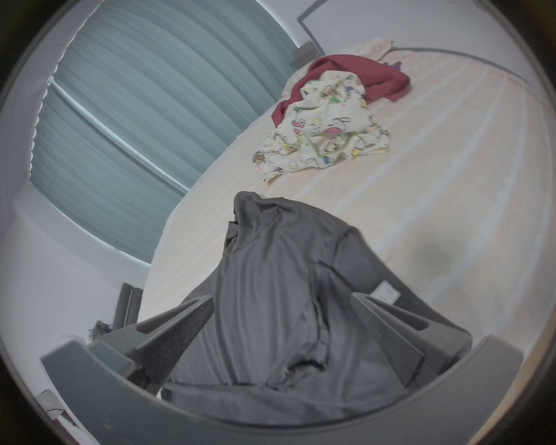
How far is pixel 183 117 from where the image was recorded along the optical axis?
103.2 centimetres

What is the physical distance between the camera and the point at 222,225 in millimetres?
407

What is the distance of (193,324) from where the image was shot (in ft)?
0.21

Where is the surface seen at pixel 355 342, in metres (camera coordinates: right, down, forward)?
(0.075, 0.116, 0.112)

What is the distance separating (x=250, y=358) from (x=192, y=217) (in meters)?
0.68

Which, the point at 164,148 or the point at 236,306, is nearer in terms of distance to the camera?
the point at 236,306

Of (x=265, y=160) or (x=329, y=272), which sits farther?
(x=265, y=160)

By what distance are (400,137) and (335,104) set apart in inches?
4.88

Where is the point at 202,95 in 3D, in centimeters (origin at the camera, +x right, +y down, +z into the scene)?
(-65.1, -110.1, 96.8)

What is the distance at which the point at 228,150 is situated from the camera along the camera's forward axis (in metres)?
0.97

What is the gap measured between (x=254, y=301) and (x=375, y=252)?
0.18 meters

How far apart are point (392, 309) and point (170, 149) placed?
5.681 feet

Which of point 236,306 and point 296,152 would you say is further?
point 296,152

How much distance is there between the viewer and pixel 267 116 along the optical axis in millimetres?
836

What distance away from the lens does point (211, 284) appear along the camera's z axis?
291 millimetres

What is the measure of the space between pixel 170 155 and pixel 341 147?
161.1cm

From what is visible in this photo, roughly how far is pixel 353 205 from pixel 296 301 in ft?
0.48

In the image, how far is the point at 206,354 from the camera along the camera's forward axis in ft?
0.67

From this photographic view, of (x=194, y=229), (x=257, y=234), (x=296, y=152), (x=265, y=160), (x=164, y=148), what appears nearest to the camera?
(x=257, y=234)

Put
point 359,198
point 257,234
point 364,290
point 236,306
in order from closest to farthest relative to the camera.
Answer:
1. point 364,290
2. point 359,198
3. point 236,306
4. point 257,234

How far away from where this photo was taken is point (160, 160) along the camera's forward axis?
1.20 metres

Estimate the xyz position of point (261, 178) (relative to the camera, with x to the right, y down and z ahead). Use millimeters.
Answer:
(-44, -118, 396)

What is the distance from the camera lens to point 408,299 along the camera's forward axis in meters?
0.10
